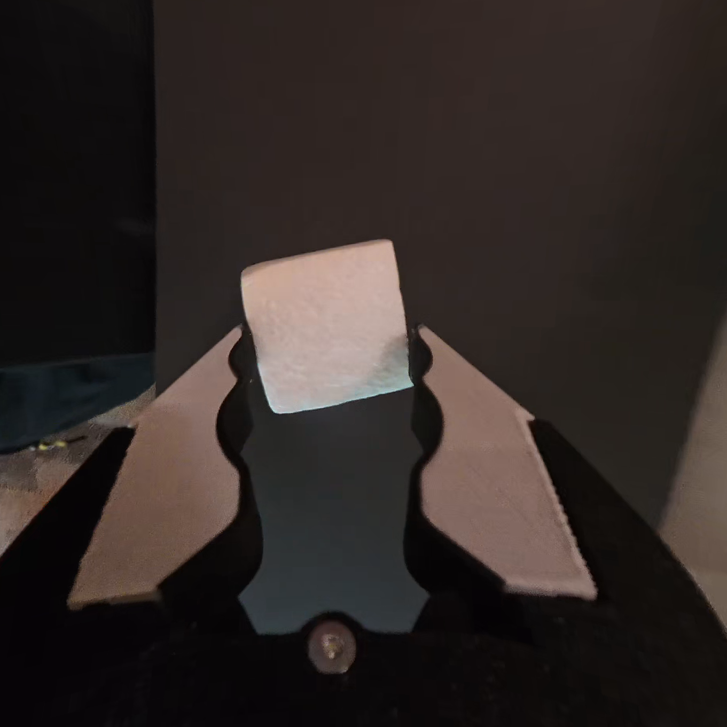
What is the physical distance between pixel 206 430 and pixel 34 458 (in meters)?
1.432

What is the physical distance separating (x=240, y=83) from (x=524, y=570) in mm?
222

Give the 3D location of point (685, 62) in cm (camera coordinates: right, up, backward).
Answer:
(13.6, 12.8, -19.5)

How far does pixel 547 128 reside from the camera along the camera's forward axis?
0.203m

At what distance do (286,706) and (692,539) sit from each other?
0.301 m

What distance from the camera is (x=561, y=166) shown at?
20.7cm

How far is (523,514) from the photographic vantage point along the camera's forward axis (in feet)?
0.245

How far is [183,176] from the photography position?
205mm

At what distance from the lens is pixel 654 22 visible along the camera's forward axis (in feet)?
0.629

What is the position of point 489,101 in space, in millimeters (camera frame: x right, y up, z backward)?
(56, 117, -200)

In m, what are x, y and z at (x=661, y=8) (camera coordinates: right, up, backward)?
(0.122, 0.146, -0.190)

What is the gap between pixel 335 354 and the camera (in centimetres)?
13.7

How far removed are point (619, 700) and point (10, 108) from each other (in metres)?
0.230

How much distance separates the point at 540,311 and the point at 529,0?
5.23 inches

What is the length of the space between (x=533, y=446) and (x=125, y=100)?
221 millimetres

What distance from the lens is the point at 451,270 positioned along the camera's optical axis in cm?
21.8

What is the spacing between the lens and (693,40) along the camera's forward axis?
19.3cm

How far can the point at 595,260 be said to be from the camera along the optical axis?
21.8 cm
